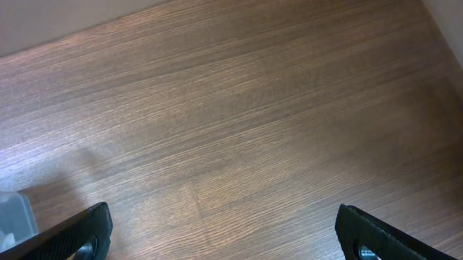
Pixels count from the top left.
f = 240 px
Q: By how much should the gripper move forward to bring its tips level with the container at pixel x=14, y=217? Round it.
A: 0.16 metres or so.
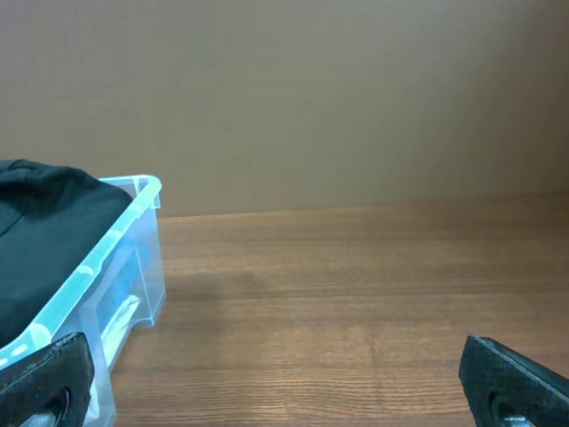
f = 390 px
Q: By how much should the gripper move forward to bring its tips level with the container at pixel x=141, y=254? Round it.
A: 0.25 metres or so.
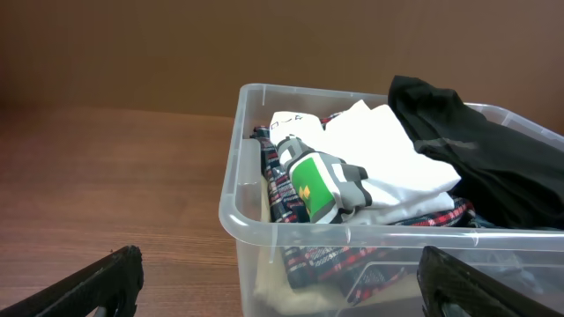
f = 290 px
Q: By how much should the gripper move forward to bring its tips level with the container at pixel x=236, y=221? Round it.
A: 0.06 metres or so.
